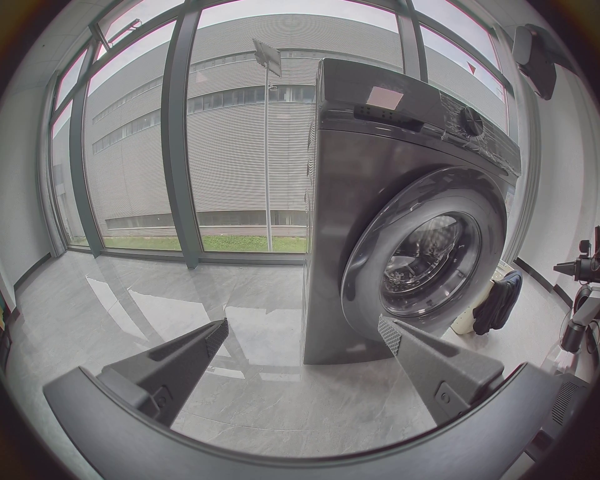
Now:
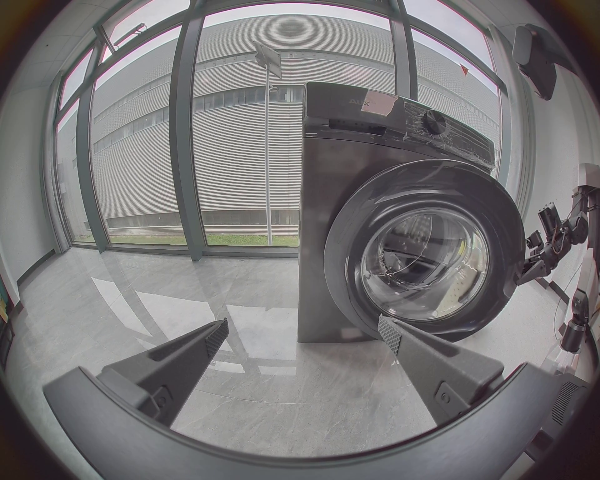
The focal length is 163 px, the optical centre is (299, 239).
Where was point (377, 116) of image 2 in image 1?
[408, 107]
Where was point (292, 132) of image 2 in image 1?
[293, 133]
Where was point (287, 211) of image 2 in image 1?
[287, 211]
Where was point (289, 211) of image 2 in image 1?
[288, 212]
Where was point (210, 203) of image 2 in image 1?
[209, 204]
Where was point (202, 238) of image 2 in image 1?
[198, 243]
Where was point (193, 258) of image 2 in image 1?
[189, 265]
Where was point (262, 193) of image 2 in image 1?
[261, 197]
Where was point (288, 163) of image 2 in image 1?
[288, 164]
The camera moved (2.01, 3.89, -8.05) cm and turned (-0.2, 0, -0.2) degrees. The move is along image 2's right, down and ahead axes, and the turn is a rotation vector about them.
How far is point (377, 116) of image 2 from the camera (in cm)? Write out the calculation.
Same point in image 1: (408, 107)
Lens distortion: too large to triangulate
Depth ≈ 25.7 cm
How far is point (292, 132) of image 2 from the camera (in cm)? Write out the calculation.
Same point in image 1: (293, 133)
Lens distortion: too large to triangulate
Depth ≈ 90.5 cm
